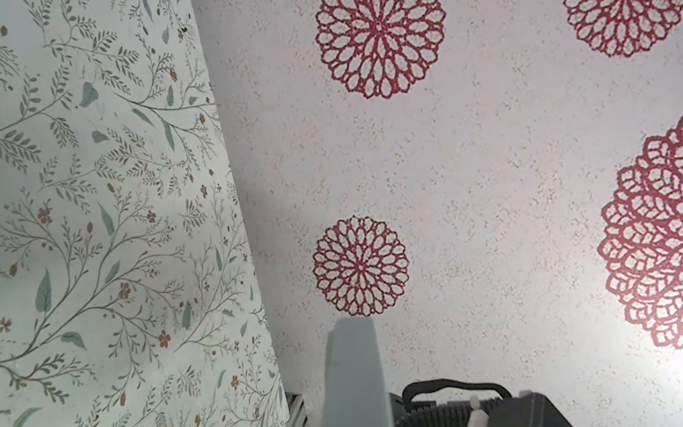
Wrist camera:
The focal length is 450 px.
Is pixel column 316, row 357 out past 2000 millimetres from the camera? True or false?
False.
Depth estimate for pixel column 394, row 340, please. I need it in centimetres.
80.5
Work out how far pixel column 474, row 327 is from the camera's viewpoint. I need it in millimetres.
772
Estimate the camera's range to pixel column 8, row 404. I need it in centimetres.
32.3
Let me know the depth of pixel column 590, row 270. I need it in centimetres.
71.6
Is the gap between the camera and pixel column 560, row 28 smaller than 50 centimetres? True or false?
False.
